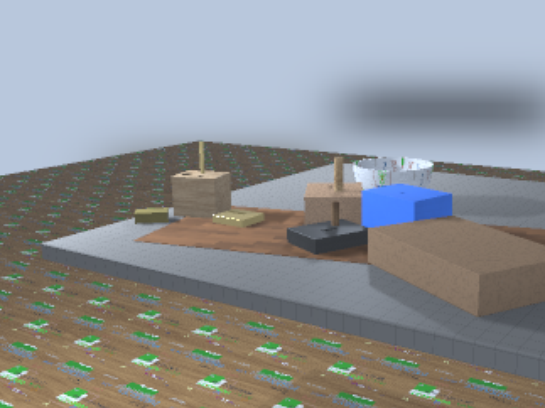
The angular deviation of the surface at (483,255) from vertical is 90°.
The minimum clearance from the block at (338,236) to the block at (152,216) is 27.2 centimeters.
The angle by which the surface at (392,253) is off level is 90°.
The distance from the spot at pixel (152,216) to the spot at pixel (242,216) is 16.8 centimeters.
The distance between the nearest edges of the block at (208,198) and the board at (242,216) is 1.3 centimeters.
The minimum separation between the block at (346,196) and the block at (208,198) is 15.5 centimeters.
